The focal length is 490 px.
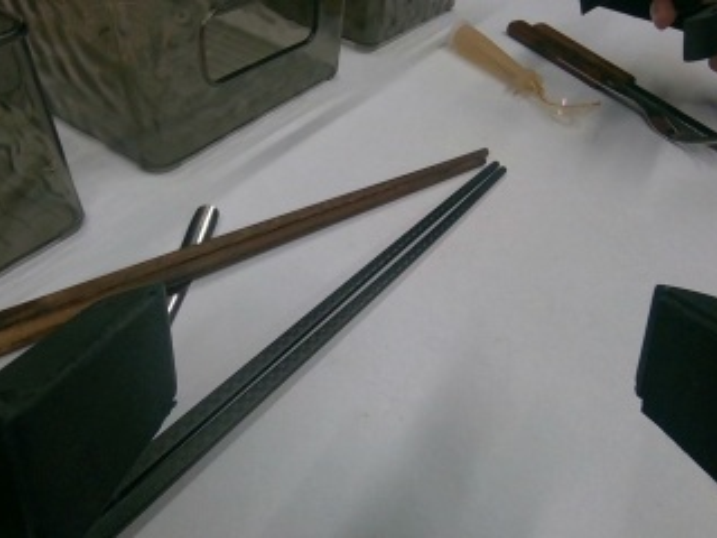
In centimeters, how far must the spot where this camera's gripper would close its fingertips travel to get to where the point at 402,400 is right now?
6.3

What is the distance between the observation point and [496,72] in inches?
13.46

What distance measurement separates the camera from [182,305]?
177mm

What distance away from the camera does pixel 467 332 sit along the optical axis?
0.188m

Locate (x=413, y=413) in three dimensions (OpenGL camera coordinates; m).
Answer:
(0.018, -0.048, -0.162)

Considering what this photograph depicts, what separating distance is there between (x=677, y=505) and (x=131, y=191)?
0.237 meters

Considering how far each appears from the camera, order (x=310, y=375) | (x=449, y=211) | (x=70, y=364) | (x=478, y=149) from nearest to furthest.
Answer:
(x=70, y=364), (x=310, y=375), (x=449, y=211), (x=478, y=149)

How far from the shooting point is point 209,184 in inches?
8.85

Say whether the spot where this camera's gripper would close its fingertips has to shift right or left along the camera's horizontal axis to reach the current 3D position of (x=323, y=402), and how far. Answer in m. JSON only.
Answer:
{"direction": "left", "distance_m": 0.022}

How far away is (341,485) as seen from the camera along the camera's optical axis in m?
0.143

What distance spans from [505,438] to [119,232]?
16.6 cm

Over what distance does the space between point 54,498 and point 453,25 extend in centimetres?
42.3

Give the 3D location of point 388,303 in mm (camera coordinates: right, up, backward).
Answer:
(12, -14, -192)

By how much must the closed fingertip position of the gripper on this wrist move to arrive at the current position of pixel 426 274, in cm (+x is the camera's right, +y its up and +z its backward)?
(1.9, 0.5, -9.2)

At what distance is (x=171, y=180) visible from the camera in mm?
223

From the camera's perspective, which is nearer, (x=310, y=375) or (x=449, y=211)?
(x=310, y=375)

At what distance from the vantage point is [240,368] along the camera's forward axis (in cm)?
16.3

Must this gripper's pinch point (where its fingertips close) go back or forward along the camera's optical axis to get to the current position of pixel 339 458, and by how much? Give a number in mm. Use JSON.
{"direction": "forward", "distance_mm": 34}

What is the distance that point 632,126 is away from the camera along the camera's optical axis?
32.4 centimetres

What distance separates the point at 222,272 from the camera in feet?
0.627

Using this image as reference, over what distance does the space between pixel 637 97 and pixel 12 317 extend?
38.0 cm

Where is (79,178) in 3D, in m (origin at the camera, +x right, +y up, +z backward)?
(-0.124, 0.040, -0.215)

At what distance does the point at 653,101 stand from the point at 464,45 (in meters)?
0.136

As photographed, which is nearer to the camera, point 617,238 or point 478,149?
point 617,238

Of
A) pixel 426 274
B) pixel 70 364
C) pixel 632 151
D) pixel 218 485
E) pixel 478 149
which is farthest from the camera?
pixel 632 151

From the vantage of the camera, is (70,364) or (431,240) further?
(431,240)

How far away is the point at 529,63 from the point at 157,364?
0.369 metres
